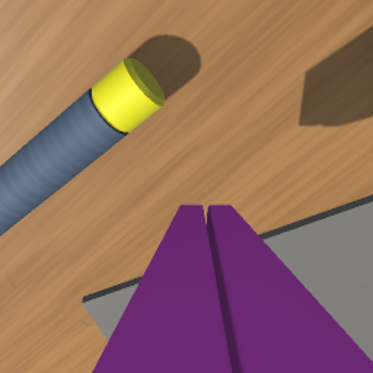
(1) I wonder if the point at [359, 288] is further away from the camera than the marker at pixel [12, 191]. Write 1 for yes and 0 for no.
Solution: 1
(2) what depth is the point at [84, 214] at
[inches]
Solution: 5.1 inches
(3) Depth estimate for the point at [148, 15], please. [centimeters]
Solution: 10.5 centimeters
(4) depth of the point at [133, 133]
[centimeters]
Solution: 11.8 centimeters
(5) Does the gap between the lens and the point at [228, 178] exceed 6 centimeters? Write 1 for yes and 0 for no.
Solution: 1
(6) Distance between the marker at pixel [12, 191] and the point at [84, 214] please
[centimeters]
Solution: 2.2 centimeters
